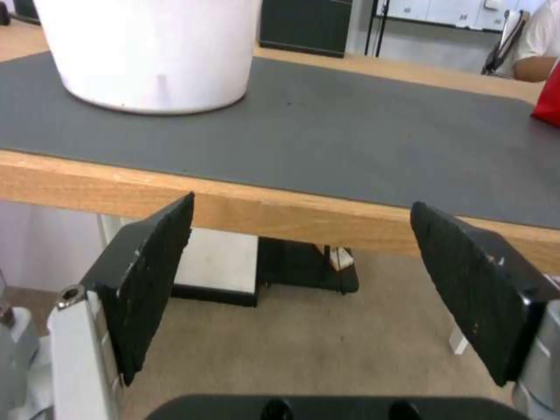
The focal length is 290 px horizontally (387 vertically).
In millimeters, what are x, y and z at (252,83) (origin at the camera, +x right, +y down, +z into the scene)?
(-35, -136, 403)

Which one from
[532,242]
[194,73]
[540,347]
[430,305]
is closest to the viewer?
[540,347]

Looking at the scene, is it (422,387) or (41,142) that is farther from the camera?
(422,387)

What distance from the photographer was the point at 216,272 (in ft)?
3.695

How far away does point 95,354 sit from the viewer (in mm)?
66

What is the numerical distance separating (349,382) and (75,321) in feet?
3.355

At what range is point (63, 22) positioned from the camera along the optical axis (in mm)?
235

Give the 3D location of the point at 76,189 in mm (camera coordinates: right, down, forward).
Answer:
(-149, -12, 209)

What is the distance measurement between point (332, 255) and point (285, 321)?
0.371m

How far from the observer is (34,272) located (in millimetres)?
1072

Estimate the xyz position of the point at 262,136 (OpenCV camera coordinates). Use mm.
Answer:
(-14, -55, 278)

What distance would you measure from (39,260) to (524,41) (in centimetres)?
267.5

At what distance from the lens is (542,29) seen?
1.677 metres

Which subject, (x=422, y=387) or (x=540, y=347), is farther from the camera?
(x=422, y=387)

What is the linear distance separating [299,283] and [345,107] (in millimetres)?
921

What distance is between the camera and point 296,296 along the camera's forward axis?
3.946 feet

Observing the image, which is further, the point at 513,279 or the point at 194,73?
the point at 194,73

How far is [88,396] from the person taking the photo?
0.059 m

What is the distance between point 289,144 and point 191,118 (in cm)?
10.3

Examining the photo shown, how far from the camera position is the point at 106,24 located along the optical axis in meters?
0.230

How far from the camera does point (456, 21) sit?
2.601m

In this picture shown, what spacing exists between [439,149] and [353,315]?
944 millimetres

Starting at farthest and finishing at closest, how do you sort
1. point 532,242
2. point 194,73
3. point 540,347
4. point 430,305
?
point 430,305 > point 194,73 > point 532,242 > point 540,347
